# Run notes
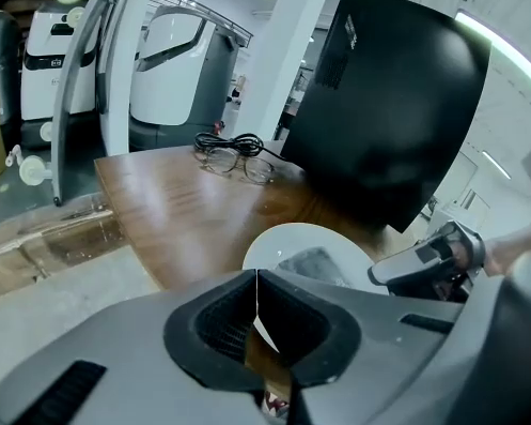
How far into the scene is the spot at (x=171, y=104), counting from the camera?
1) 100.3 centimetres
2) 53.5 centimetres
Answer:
1)
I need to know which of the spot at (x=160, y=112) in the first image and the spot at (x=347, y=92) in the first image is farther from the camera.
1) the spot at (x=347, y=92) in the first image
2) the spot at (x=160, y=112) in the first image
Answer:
2)
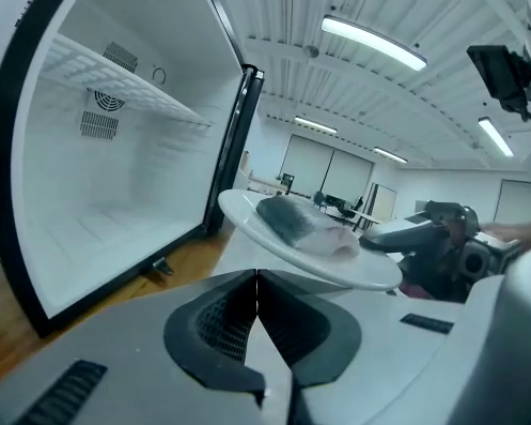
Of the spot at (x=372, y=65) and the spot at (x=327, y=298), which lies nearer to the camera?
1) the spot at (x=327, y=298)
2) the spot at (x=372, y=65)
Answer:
1)
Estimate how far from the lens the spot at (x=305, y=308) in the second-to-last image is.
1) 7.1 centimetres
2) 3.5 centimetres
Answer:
1)
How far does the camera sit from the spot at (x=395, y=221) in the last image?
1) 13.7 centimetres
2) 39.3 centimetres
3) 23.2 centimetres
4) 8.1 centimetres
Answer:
1)
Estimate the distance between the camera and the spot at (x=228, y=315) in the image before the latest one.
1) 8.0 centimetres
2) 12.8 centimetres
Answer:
1)
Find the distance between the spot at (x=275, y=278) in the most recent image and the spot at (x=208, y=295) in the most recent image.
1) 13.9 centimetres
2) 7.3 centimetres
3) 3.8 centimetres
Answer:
3)
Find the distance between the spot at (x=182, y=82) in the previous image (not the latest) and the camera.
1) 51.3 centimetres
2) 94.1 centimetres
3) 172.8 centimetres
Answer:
2)
